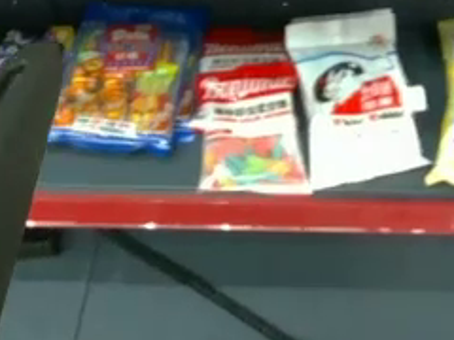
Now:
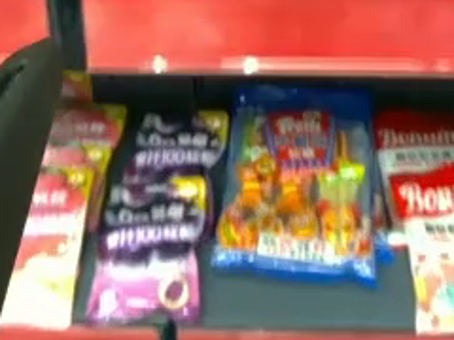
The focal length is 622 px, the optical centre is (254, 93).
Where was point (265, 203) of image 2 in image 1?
[87, 92]
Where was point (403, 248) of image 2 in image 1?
[200, 129]
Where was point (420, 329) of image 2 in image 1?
[201, 190]
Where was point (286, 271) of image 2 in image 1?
[95, 144]
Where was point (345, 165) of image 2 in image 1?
[162, 65]
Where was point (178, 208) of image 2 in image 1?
hidden
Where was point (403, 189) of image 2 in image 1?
[204, 82]
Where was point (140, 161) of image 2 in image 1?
out of view
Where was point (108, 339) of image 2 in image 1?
out of view
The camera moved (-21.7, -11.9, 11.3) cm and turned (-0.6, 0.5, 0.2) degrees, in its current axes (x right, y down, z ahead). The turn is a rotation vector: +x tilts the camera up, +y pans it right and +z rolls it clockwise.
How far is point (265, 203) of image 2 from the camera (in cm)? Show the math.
In image 1: (87, 92)
Lens distortion: small
Without the rotation = (87, 92) rotated by (0.6, -0.5, -0.2) degrees = (81, 86)
Disparity in x = 81 - 265 = -184 px
Pixels from centre = 81 - 254 = -173 px
Depth = (focal length * move right - pixels from centre * move ahead) / disparity = (622 * (-21.7) - (-173) * 11.3) / (-184) = (-13497.4 - (-1954.9)) / (-184) = -11542.5 / (-184) = 62.7 cm
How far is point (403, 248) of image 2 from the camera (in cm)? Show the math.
In image 1: (200, 129)
Lens distortion: small
Without the rotation = (200, 129) rotated by (0.6, -0.5, -0.2) degrees = (195, 123)
Disparity in x = 195 - 403 = -208 px
Pixels from centre = 195 - 254 = -59 px
Depth = (focal length * move right - pixels from centre * move ahead) / disparity = (622 * (-21.7) - (-59) * 11.3) / (-208) = (-13497.4 - (-666.7)) / (-208) = -12830.7 / (-208) = 61.7 cm
